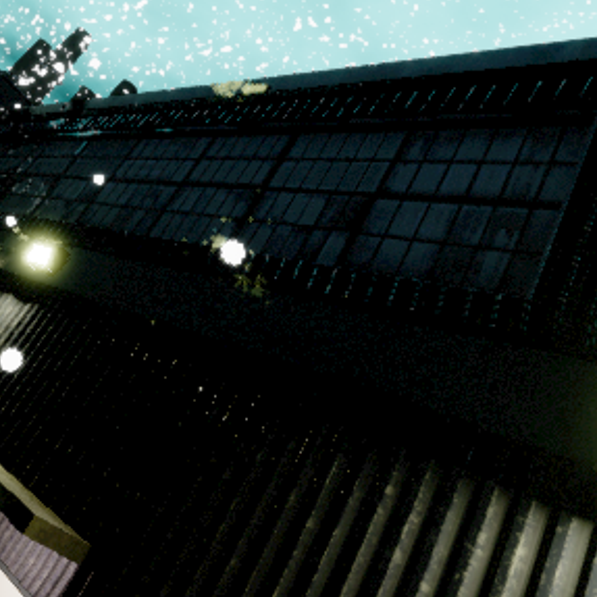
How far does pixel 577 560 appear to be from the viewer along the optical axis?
3.09 meters

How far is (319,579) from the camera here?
358 cm

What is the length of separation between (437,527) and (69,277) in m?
4.41

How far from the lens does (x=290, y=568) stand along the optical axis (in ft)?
12.1

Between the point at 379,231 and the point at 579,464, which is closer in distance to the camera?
the point at 579,464

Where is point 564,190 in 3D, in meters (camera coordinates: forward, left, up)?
(4.27, -1.62, 0.71)

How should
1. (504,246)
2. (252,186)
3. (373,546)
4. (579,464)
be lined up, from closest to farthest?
1. (579,464)
2. (373,546)
3. (504,246)
4. (252,186)

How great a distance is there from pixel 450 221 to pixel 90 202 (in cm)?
461

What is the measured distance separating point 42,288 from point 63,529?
305 centimetres

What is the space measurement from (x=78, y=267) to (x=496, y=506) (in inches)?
181

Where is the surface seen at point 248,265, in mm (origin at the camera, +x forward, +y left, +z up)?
(5186, 407, 300)

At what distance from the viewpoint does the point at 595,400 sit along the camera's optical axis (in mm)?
3373

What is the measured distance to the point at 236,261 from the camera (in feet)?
15.0

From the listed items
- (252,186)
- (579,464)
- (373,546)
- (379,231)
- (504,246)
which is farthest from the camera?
(252,186)

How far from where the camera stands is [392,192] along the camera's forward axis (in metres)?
5.04

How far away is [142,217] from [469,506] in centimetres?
447

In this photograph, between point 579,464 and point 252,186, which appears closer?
point 579,464

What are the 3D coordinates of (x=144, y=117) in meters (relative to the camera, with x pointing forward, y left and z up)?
(7.84, 1.92, 2.27)

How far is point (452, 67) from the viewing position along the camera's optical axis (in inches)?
199

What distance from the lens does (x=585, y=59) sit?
4.40 m

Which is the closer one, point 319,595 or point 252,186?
point 319,595

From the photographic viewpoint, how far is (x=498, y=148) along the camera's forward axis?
15.5ft

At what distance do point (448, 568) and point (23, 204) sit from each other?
7.26 meters
